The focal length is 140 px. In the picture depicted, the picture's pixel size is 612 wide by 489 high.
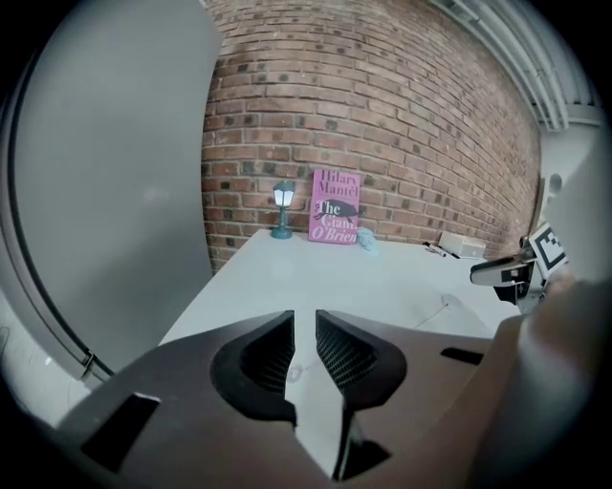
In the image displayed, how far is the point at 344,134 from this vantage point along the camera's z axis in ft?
1.39

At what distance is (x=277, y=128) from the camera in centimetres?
41.1

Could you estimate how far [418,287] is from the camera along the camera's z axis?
27.5 centimetres

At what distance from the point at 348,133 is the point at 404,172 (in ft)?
0.88

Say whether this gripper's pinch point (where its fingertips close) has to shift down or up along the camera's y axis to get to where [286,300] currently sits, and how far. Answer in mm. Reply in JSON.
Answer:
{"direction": "down", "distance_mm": 43}

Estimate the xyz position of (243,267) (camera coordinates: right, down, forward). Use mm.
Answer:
(-132, 56, 297)

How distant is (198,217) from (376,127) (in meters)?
0.70

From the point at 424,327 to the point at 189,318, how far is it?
0.36 metres

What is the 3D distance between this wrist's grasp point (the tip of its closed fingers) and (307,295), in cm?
13.8

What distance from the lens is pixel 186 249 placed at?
38.3 centimetres

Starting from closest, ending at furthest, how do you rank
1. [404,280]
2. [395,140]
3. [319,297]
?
[319,297] < [404,280] < [395,140]

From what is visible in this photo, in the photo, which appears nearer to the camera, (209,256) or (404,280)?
(404,280)

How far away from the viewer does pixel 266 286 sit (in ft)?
0.83

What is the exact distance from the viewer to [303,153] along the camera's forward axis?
44.8 cm

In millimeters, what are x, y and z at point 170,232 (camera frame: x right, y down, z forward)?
(-362, -26, 309)

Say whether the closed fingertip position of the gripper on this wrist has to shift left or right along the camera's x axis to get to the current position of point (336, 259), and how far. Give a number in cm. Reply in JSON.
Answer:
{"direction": "right", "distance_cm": 7.7}

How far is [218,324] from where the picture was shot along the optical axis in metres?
0.16

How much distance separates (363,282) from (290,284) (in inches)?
6.16

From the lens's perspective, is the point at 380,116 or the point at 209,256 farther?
the point at 209,256

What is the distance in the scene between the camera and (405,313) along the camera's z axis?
207 millimetres

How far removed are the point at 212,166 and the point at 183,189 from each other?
17.1 centimetres

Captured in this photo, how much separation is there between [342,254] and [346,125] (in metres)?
0.44

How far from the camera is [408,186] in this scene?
491 millimetres

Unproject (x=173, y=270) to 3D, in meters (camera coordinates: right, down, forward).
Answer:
(-0.374, 0.082, 0.326)

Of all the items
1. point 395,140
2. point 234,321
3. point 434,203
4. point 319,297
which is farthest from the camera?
point 434,203

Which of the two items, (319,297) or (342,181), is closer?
(319,297)

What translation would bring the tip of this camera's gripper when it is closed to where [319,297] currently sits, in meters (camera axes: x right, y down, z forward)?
(0.019, 0.043, 0.130)
